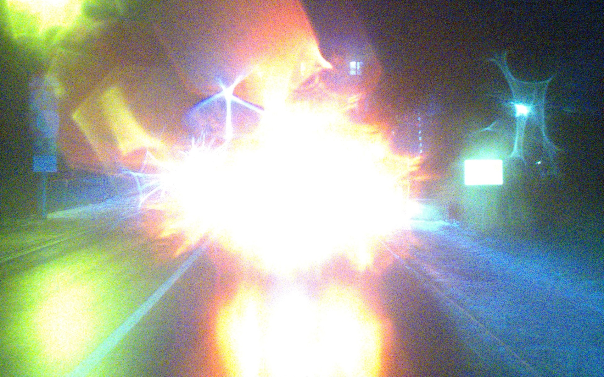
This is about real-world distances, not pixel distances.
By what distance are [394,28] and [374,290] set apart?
3787 cm

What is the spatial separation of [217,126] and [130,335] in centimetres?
6716

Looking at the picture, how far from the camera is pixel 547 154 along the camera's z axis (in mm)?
25795

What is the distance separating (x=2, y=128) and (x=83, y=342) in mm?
36374

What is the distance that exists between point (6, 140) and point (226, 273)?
104 feet

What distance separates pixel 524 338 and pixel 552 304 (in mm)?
2377

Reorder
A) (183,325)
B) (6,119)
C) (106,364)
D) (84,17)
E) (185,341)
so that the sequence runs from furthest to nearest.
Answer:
(6,119) → (84,17) → (183,325) → (185,341) → (106,364)

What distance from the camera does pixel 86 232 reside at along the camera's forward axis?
23.4m

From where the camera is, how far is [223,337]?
9608mm

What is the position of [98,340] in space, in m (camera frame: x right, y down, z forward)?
(-1.74, 1.33, 9.28)

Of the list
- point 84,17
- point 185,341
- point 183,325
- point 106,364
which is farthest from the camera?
point 84,17

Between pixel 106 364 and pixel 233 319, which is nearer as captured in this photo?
pixel 106 364

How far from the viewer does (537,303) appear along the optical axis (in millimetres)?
11667

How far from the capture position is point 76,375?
7870 mm

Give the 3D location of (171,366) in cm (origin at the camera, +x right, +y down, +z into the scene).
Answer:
(-98, 137, 816)

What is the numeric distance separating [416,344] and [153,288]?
493 cm

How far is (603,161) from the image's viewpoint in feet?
81.7

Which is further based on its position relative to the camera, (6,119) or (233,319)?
(6,119)

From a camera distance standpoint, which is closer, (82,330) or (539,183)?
(82,330)

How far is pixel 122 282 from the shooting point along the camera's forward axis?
14032 mm

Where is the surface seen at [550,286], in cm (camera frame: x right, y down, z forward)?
(311, 126, 1341)

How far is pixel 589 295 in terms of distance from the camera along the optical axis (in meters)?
12.0

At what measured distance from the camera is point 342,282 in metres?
15.1
